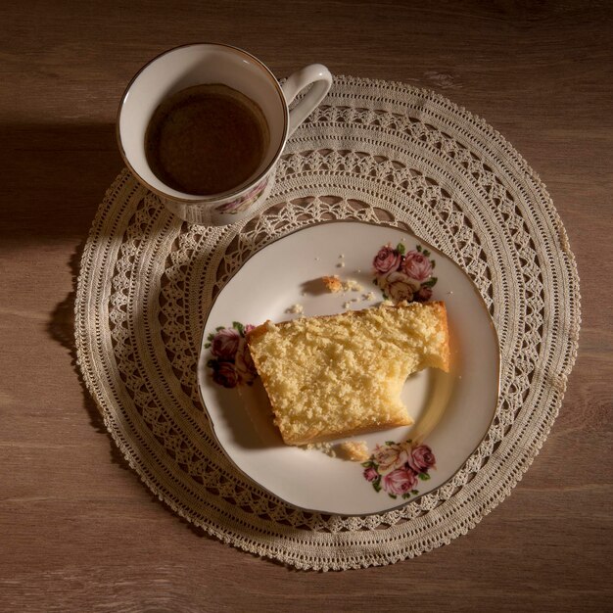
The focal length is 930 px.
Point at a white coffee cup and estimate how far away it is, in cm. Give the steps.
Position in the image: (236, 78)
Endpoints: (122, 155), (330, 78)
Size in the image = √((330 − 122)² + (155 − 78)²) = 222 px
Actual size ≈ 10.7 cm
Depth = focal length × actual size / size in the image = 930 × 10.7 / 222 = 44.8 cm
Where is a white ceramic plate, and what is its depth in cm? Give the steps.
Position in the image: (424, 392)
Endpoints: (245, 262), (450, 477)
Size in the image = √((450 − 245)² + (477 − 262)²) = 297 px
Actual size ≈ 15.1 cm
Depth = focal length × actual size / size in the image = 930 × 15.1 / 297 = 47.3 cm
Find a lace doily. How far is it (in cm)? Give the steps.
Position in the image: (314, 187)
Endpoints: (107, 422), (553, 211)
Size in the image = √((553 − 107)² + (422 − 211)²) = 493 px
Actual size ≈ 26.2 cm
Depth = focal length × actual size / size in the image = 930 × 26.2 / 493 = 49.4 cm
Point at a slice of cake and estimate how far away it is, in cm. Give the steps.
Position in the image: (347, 367)
Endpoints: (268, 395), (447, 334)
Size in the image = √((447 − 268)² + (395 − 334)²) = 189 px
Actual size ≈ 9.5 cm
Depth = focal length × actual size / size in the image = 930 × 9.5 / 189 = 46.7 cm
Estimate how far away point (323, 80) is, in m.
0.449
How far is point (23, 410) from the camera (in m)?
0.489
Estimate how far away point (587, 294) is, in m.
0.501
